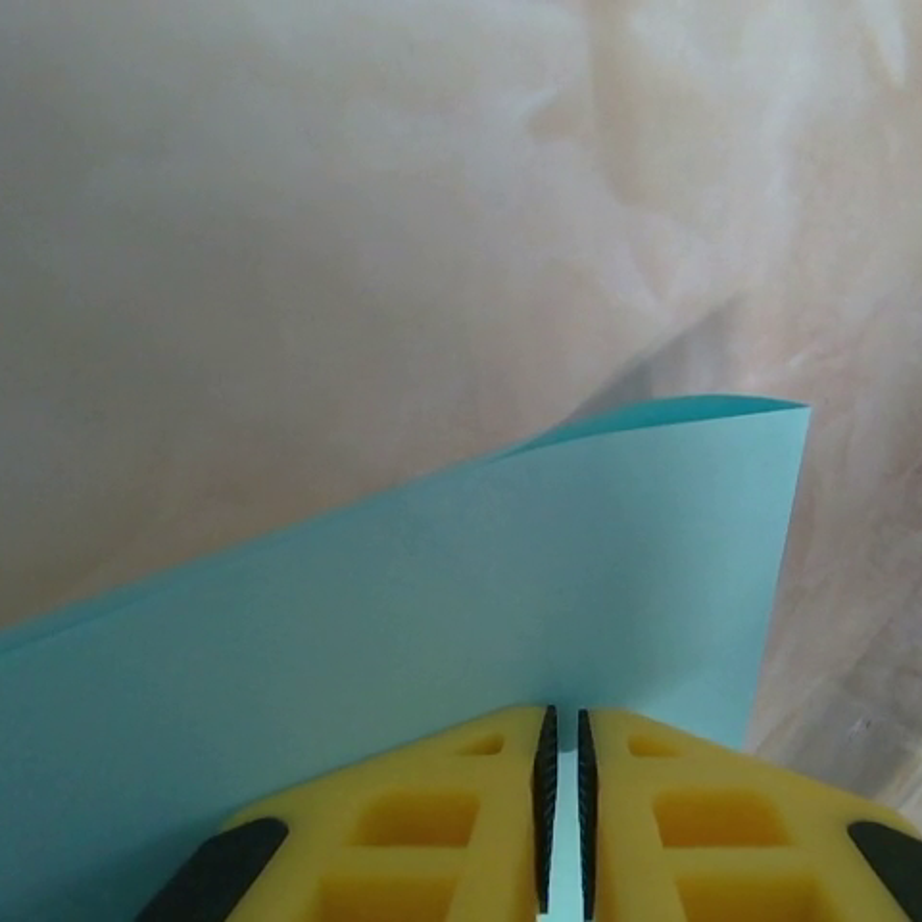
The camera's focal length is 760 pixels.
<question>Does the direction the gripper faces take it within 1 centimeter of the paper near (x=592, y=565)?</question>
<answer>No.</answer>
<question>depth of the paper near (x=592, y=565)
[centimeters] Round it.</question>
<answer>9 centimeters.</answer>
